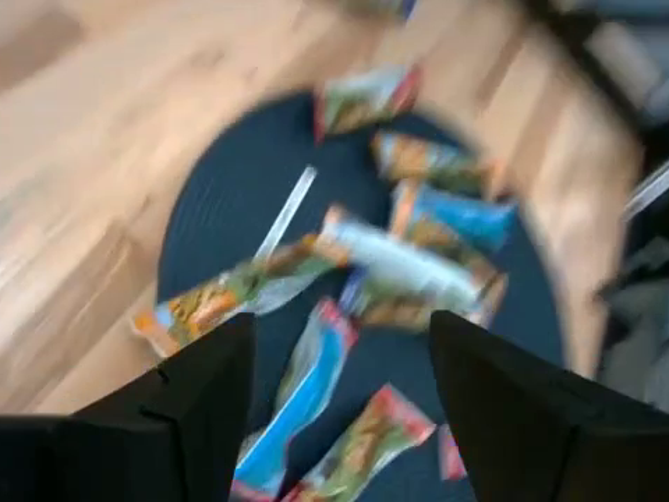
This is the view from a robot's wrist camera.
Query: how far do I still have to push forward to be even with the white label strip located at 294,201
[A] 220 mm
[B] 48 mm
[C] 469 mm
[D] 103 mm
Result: [A]
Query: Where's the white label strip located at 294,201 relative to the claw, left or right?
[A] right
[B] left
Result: [B]
